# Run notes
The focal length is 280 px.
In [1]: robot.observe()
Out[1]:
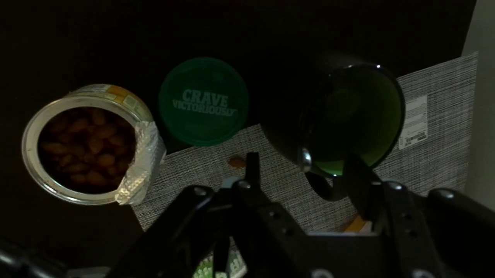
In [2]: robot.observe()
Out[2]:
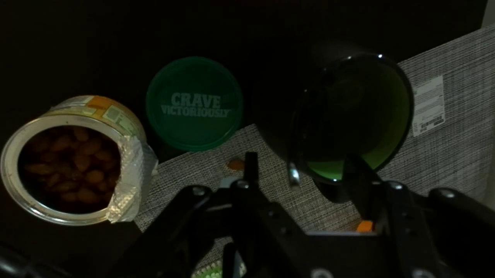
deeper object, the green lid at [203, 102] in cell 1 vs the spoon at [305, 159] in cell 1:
green lid
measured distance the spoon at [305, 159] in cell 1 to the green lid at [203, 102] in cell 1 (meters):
0.151
